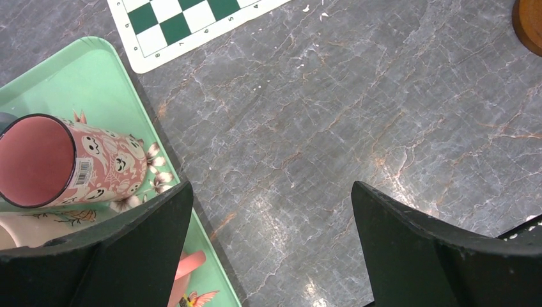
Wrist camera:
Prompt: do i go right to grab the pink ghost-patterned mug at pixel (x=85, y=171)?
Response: no

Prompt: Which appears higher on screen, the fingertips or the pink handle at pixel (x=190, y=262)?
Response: The fingertips are higher in the image.

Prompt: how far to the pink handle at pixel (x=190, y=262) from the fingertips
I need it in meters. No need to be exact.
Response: My estimate: 0.16 meters.

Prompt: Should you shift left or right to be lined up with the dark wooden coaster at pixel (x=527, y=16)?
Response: For the dark wooden coaster at pixel (x=527, y=16), it's right.

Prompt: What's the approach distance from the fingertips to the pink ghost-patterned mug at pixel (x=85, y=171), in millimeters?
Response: Still 70 millimeters.

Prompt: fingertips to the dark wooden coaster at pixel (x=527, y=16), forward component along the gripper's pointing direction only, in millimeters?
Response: Approximately 240 millimeters.

